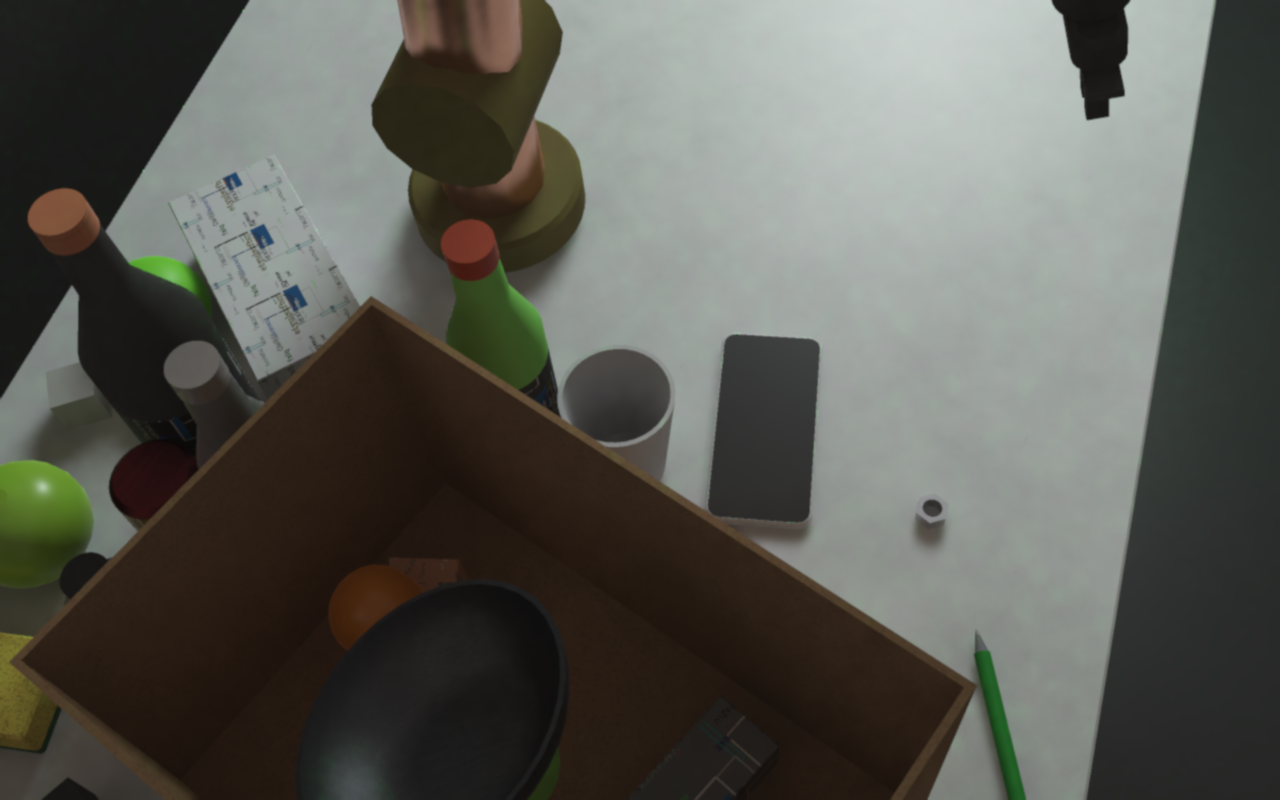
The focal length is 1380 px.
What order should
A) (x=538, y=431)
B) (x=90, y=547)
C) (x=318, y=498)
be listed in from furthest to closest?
(x=90, y=547) > (x=318, y=498) > (x=538, y=431)

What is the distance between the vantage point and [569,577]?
907mm

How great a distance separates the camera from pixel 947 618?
878mm

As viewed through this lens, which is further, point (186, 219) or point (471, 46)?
point (186, 219)

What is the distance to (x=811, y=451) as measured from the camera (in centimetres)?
93.6

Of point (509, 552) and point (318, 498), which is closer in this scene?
point (318, 498)

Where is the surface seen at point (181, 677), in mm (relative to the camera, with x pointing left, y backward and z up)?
(264, -797, -160)

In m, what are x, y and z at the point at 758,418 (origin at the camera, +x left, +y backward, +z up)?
(-0.081, -0.951, -0.013)

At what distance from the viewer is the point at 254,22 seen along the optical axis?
1191mm

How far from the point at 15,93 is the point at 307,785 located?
702 millimetres

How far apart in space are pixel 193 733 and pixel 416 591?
166 mm

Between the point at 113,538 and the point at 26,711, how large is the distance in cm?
13.6

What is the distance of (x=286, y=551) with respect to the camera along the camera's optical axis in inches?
32.33

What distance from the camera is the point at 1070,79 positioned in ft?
3.597

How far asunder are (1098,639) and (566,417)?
1.181 ft

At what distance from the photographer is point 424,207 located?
1.031m

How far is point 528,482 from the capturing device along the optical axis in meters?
0.824
